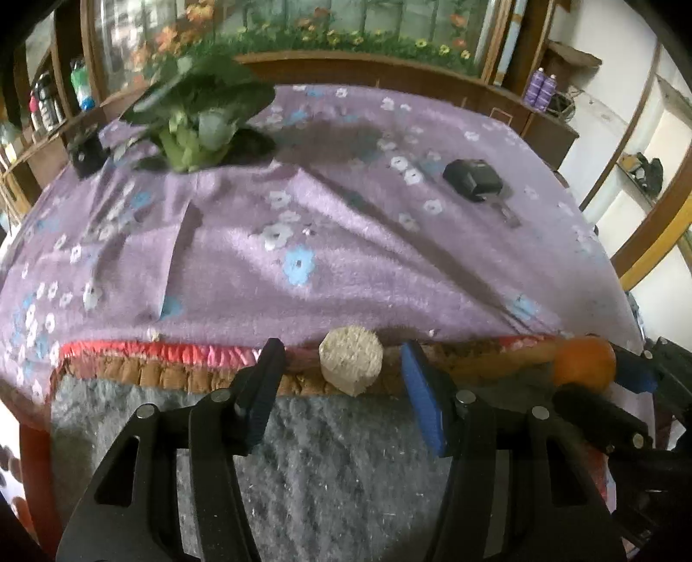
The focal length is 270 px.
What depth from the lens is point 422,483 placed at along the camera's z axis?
10.0cm

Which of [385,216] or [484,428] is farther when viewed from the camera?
[385,216]

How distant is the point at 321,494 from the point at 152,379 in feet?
0.339

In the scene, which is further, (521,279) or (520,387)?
(521,279)

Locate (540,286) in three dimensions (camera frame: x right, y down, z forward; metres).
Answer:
(0.167, 0.003, 0.180)

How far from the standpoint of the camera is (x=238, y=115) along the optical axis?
164 mm

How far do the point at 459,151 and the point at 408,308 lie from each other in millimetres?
256

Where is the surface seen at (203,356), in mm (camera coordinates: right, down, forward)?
(-72, 38, 120)

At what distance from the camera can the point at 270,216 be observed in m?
0.187

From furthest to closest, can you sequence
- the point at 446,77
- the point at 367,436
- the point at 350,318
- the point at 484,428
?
the point at 446,77 > the point at 350,318 > the point at 367,436 > the point at 484,428

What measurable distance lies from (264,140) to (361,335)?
234 mm

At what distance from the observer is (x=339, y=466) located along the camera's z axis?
103 mm

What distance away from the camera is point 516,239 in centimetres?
20.7

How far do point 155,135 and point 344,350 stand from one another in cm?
26.2

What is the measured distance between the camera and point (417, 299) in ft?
0.490

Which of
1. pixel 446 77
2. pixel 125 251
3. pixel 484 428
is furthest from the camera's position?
pixel 446 77

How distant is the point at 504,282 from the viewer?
0.179 m

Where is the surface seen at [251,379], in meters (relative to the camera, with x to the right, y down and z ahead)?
(-0.032, 0.034, 0.086)

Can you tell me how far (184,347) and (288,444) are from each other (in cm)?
7.4

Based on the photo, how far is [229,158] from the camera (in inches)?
8.80

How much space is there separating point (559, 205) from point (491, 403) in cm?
29.0

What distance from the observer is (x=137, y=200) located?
19.6 cm

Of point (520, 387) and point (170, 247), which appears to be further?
point (170, 247)
